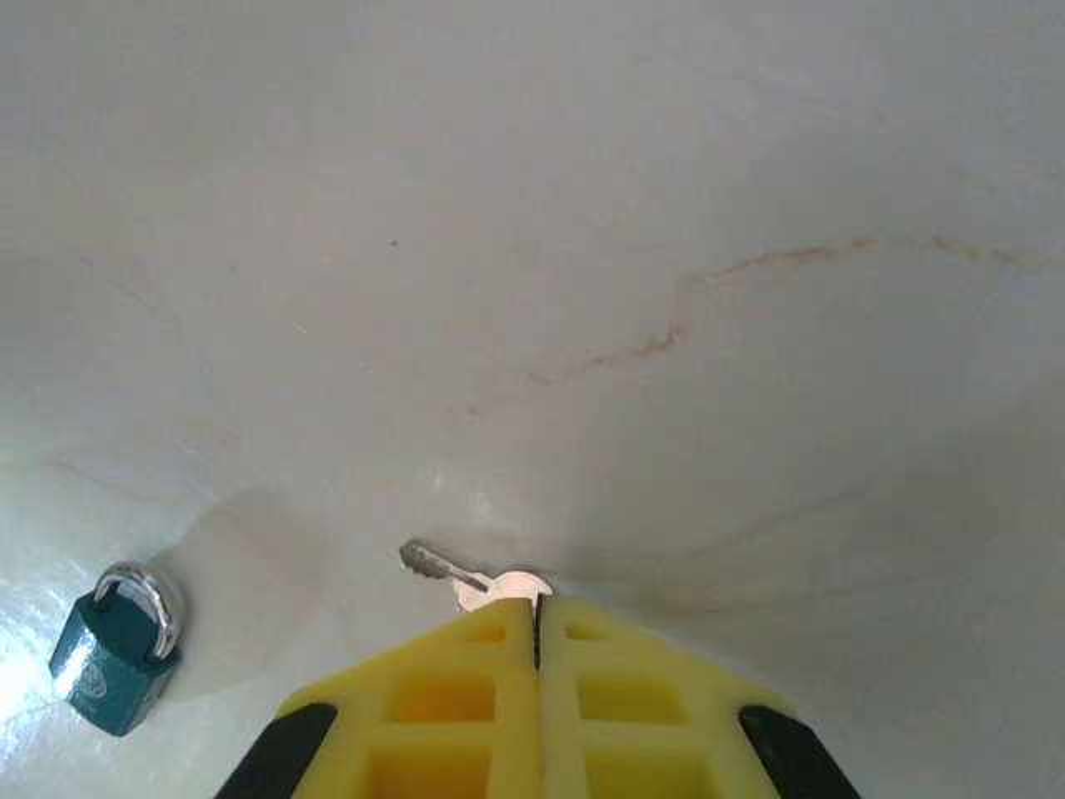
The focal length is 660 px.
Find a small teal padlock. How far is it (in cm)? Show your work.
Location: (117, 656)
Endpoints: (69, 617), (172, 675)
Span in pixels = √((172 − 69)² + (675 − 617)²) = 118 px
Actual span ≈ 2.5 cm
Depth = focal length × actual span / span in pixels = 660 × 2.5 / 118 = 14.0 cm
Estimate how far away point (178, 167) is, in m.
0.112
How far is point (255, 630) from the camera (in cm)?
13.2
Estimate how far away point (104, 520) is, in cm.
14.3
